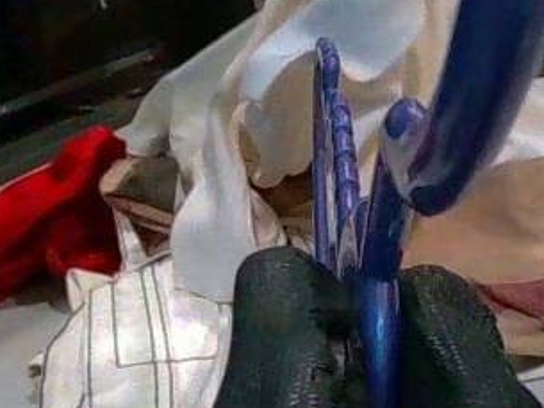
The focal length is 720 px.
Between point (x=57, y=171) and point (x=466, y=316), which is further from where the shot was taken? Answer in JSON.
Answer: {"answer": "point (x=57, y=171)"}
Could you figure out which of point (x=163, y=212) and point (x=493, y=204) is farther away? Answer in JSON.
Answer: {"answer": "point (x=163, y=212)"}
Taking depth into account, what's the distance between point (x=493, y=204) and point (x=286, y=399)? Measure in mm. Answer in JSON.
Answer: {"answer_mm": 241}
